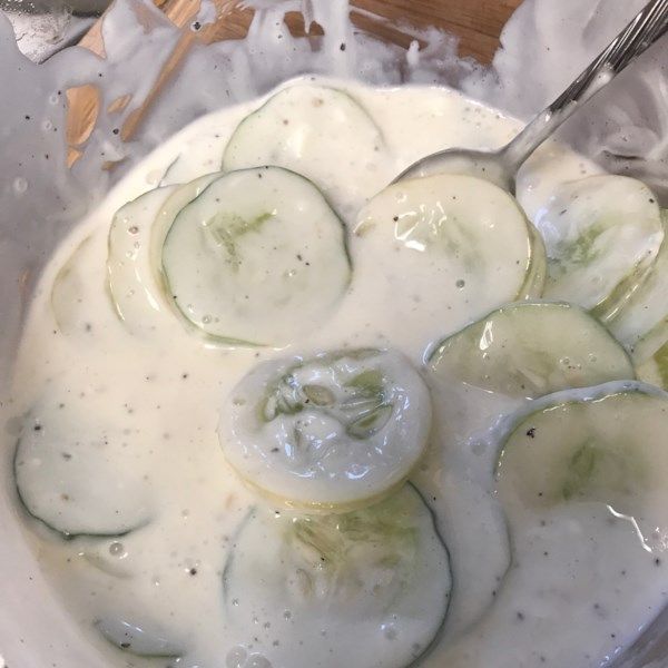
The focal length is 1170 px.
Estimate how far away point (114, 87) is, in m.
0.308
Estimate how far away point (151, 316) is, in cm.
28.0
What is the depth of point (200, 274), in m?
0.274
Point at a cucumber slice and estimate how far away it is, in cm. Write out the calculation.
Pixel: (327, 426)
Edge pixels: (220, 440), (430, 413)
Apparent size = sqrt((430 - 220)^2 + (440 - 413)^2) = 212 px
Physical size: about 4.5 cm
Depth = focal length * physical size / apparent size = 1170 * 4.5 / 212 = 24.8 cm
